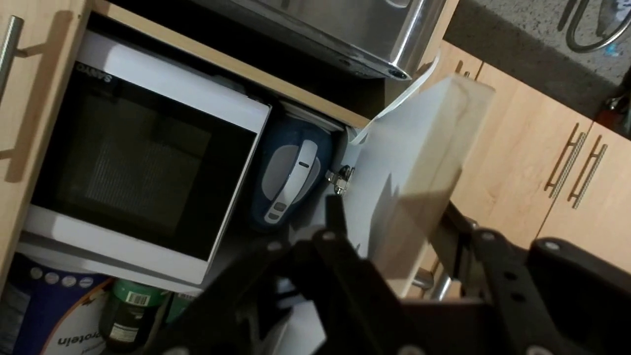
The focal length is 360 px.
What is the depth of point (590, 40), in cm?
156.1
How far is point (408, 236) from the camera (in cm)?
15.2
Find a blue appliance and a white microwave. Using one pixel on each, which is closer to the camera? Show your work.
Blue appliance: pixel (293, 178), depth ≈ 61.2 cm
White microwave: pixel (148, 148), depth ≈ 49.0 cm
Depths: 49.0 < 61.2
Closer: white microwave
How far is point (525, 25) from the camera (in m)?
1.510
